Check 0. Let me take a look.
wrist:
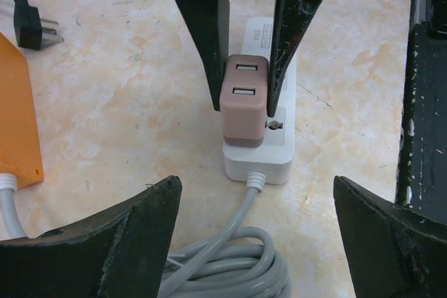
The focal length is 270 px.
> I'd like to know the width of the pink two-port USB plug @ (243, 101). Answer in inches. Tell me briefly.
Looks like 1.0 inches.
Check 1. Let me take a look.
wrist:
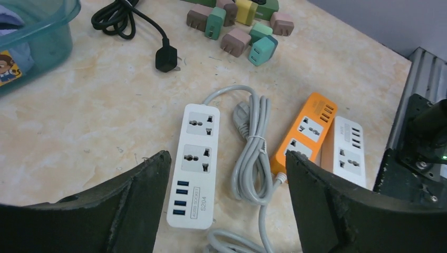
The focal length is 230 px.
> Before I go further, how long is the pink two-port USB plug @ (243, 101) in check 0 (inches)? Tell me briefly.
2.2 inches, roughly.
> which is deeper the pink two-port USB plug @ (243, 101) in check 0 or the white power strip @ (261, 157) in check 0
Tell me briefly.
The white power strip is further.
